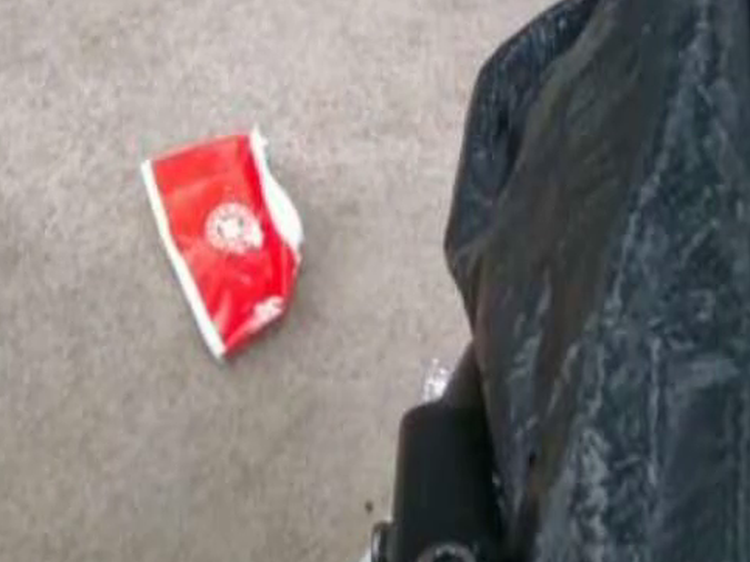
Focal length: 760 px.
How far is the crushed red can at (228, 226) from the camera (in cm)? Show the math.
Actual size: about 15.0 cm
Opposite edges: (193, 144), (270, 324)
Size in pixels = sqrt((270 - 193)^2 + (324 - 144)^2) = 196 px
Distance = focal length * actual size / size in pixels = 760 * 15.0 / 196 = 58.2 cm
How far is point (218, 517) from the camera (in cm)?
49.6
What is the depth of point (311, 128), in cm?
73.5
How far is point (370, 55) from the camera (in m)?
0.828
